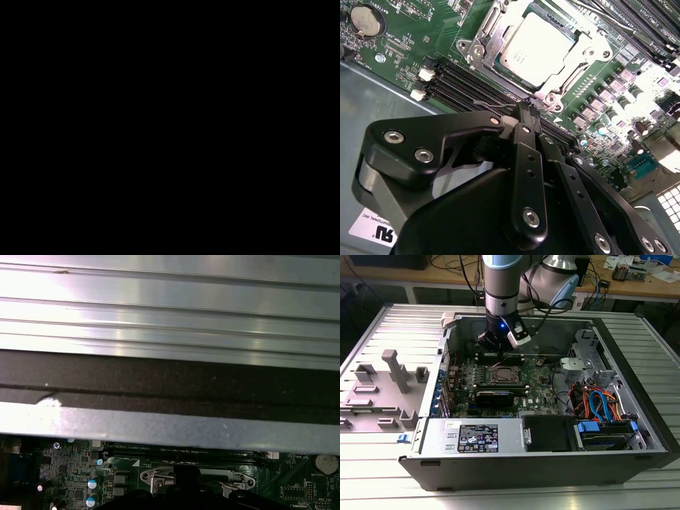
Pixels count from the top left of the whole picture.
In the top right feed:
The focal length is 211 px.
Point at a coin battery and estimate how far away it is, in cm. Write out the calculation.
Position in the image: (366, 20)
Edges: (351, 24), (384, 17)
Span in pixels = √((384 - 351)² + (24 - 17)²) = 34 px
True span ≈ 2.4 cm
Distance from the camera = focal length × true span / span in pixels = 211 × 2.4 / 34 = 14.9 cm
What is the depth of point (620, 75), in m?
0.159
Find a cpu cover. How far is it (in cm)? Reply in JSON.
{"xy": [484, 33], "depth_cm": 14.9}
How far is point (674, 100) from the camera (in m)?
0.169
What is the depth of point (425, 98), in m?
0.173
